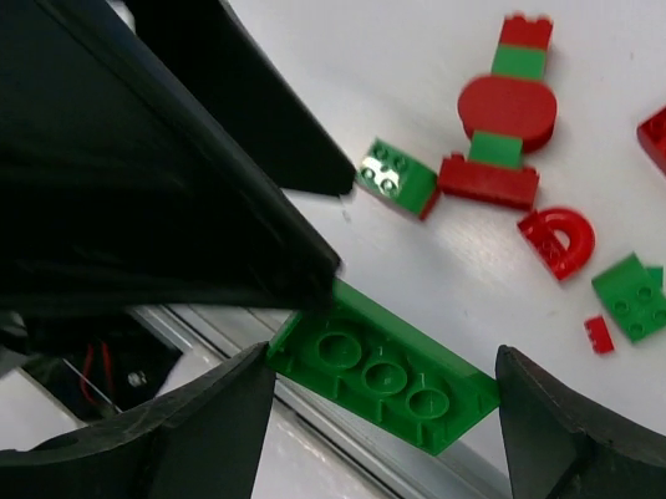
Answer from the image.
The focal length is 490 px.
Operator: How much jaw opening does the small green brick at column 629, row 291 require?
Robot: about 3.2 cm
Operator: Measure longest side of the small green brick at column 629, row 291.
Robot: about 4.7 cm
